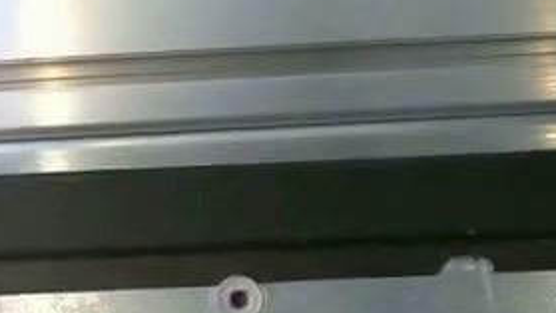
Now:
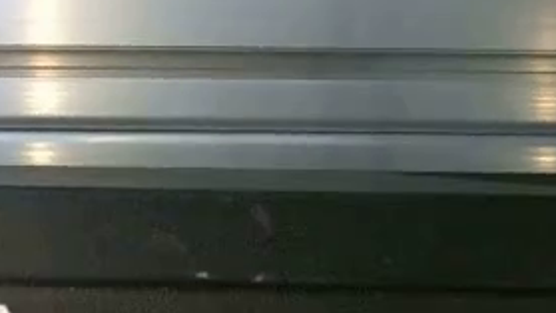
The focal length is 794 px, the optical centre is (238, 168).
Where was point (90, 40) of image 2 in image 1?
[223, 44]
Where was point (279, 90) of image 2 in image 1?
[406, 80]
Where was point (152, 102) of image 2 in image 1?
[285, 99]
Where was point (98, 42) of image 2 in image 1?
[231, 45]
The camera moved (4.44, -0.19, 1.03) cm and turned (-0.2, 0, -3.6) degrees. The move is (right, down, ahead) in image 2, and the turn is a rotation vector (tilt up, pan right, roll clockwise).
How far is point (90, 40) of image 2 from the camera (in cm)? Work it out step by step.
Same point in image 1: (223, 44)
Lens distortion: small
With the camera's turn undone = (223, 44) rotated by (0.2, 0, 3.6) degrees = (231, 40)
Parallax in x = 231 - 90 = 141 px
Pixels from centre = 231 - 238 = -7 px
Depth = (focal length × move right - pixels from centre × move ahead) / parallax = (794 × 4.44 - (-7) × 1.03) / 141 = (3525.36 - (-7.21)) / 141 = 3532.57 / 141 = 25.1 cm
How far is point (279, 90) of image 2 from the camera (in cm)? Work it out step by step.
Same point in image 1: (406, 80)
Lens distortion: small
With the camera's turn undone = (406, 80) rotated by (0.2, 0, 3.6) degrees = (411, 88)
Parallax in x = 411 - 279 = 132 px
Pixels from centre = 411 - 238 = 173 px
Depth = (focal length × move right - pixels from centre × move ahead) / parallax = (794 × 4.44 - 173 × 1.03) / 132 = (3525.36 - 178.19) / 132 = 3347.17 / 132 = 25.4 cm
